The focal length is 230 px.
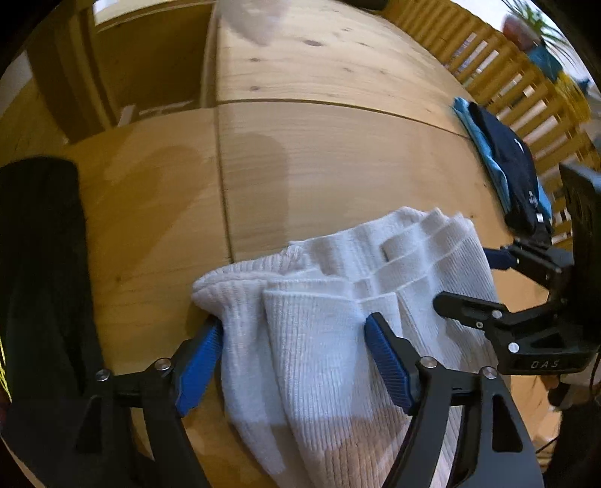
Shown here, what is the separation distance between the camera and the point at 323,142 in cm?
18.2

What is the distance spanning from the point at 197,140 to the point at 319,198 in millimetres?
105

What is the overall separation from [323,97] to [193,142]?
0.473 ft

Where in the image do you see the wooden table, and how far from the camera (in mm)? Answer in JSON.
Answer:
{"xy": [331, 157], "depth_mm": 179}

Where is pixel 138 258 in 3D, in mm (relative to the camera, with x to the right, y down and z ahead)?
(-98, 4, 118)

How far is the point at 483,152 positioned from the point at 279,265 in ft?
1.243

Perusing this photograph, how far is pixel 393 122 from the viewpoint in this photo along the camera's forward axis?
0.224 metres

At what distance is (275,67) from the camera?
0.665 feet

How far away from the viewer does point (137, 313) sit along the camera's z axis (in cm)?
11.0

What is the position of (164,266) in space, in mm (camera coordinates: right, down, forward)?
(-80, 8, 122)

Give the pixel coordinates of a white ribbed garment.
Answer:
(319, 297)

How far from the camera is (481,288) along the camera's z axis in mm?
130

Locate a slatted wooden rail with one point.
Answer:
[506, 86]

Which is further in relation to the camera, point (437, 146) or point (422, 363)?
point (437, 146)

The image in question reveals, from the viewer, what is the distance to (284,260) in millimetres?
130

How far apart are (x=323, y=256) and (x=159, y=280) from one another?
0.330 feet

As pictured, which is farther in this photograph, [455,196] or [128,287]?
[455,196]

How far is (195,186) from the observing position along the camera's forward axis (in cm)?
14.1

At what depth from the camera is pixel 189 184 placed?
0.140 meters

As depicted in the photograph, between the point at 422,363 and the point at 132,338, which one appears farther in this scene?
the point at 132,338
